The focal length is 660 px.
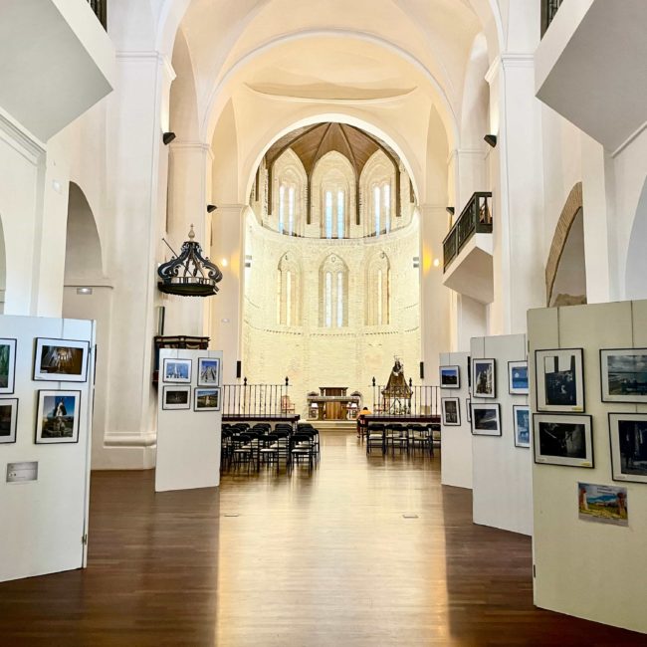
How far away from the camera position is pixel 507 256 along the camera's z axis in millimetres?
10656

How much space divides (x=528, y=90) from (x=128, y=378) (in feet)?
27.1

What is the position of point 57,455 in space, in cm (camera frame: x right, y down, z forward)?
(-215, 107, 534)

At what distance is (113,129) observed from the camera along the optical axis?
458 inches

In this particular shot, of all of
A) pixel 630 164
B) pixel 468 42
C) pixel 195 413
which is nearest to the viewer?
pixel 630 164

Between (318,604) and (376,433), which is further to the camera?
(376,433)

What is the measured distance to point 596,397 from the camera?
14.3ft

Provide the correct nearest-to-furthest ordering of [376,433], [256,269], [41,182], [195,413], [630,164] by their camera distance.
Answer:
[630,164], [41,182], [195,413], [376,433], [256,269]

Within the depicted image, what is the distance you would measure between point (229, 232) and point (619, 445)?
58.9 feet

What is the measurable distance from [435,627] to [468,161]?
14110 mm

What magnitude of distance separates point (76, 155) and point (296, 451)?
6.35 m

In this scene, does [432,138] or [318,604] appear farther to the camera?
[432,138]

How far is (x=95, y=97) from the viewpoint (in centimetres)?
718

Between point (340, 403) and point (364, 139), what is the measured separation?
1206cm

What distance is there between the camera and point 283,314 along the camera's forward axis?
102ft

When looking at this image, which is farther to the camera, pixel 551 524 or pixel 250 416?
pixel 250 416

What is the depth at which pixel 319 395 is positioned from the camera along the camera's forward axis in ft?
91.6

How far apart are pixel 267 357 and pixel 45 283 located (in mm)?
22094

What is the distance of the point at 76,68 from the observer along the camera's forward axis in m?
6.55

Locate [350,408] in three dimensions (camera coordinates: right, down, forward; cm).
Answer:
(110, 342, 2653)

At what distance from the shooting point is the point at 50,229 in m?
7.65

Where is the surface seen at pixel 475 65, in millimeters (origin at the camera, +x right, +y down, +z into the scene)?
(3556, -6050, 15453)

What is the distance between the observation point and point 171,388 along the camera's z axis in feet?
30.1
